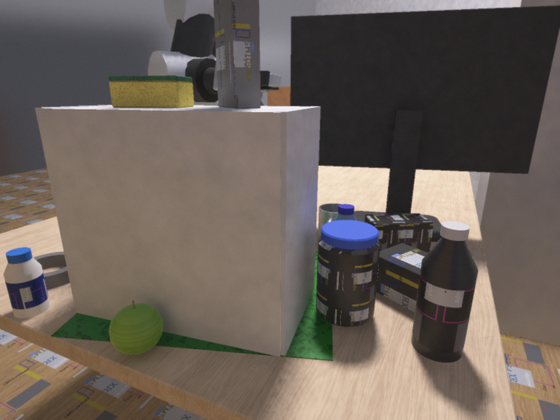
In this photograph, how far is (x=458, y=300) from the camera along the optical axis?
0.416m

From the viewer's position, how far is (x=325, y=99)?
0.837 metres

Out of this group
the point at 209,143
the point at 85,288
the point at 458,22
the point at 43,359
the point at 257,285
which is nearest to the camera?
the point at 209,143

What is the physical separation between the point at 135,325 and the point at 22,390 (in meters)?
1.126

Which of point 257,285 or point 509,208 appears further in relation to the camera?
point 509,208

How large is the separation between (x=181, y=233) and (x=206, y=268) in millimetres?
53

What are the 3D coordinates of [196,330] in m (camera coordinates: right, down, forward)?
(-0.111, 0.160, 0.478)

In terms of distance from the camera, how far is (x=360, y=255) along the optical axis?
0.468 m

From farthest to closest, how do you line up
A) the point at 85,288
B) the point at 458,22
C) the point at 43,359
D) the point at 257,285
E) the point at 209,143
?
the point at 43,359
the point at 458,22
the point at 85,288
the point at 257,285
the point at 209,143

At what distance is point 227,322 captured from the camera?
1.504 ft

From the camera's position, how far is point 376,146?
2.773 ft

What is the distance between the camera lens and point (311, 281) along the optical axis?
0.575m

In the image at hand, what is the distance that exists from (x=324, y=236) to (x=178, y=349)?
0.790ft

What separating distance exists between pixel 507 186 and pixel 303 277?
3.810 feet

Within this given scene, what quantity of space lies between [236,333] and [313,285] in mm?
179

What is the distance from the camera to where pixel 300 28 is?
0.802 meters

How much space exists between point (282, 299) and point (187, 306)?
0.132 metres

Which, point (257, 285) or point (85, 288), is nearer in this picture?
point (257, 285)

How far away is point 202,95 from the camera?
0.681m

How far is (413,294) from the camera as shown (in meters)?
0.539

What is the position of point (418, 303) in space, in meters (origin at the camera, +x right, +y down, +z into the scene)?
(0.174, 0.118, 0.453)

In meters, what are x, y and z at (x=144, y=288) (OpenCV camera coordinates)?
(-0.182, 0.106, 0.484)

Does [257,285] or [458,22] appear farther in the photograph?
[458,22]
